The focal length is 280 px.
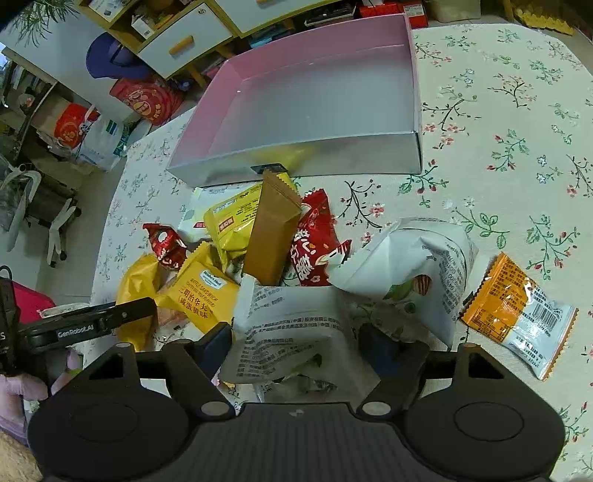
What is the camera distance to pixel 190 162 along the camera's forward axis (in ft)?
0.804

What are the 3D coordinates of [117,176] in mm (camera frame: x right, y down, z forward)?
(-1048, -497, 1295)

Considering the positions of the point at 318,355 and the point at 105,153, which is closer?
the point at 318,355

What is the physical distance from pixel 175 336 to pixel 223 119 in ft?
0.901

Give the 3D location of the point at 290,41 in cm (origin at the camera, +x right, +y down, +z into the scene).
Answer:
(-1.0, -27.0, 25.8)

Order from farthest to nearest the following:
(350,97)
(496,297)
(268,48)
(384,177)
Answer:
1. (268,48)
2. (350,97)
3. (384,177)
4. (496,297)

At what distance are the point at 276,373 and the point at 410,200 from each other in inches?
5.74

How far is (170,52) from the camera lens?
74.6 cm

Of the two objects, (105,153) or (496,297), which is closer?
(496,297)

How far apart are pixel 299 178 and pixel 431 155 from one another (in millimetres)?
112

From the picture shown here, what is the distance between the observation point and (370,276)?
0.438 ft

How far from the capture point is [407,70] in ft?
0.715

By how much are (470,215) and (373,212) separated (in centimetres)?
7.1

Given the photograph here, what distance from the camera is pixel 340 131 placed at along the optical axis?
9.06 inches

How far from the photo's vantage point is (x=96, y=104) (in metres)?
1.155

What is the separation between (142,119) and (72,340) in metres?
1.703

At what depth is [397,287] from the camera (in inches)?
5.08

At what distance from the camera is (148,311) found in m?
0.231

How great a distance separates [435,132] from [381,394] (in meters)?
0.210

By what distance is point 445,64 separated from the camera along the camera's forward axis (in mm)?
200

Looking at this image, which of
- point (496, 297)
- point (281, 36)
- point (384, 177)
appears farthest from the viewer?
point (281, 36)

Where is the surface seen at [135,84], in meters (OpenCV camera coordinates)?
(-0.755, -0.827, 0.918)

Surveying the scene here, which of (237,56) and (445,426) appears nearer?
(445,426)
